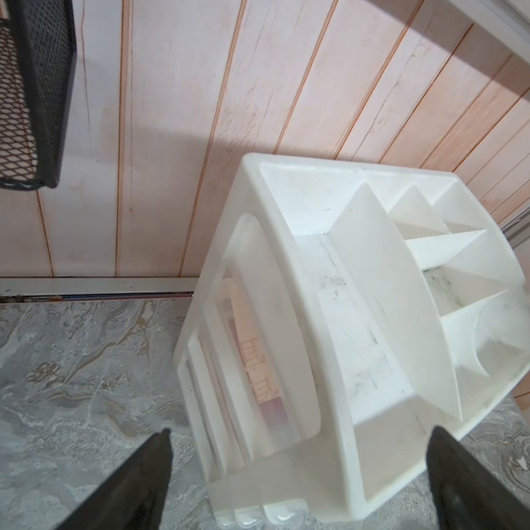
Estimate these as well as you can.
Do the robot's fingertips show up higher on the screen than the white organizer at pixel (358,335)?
No.
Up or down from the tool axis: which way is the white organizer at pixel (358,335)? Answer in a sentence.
Go down.
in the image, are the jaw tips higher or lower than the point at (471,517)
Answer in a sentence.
The jaw tips are higher in the image.
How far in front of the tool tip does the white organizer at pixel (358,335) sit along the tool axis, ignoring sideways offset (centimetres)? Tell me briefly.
Roughly 12.9 centimeters ahead of the tips.
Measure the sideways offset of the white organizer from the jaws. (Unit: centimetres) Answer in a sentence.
I'd say 4.7 centimeters right.
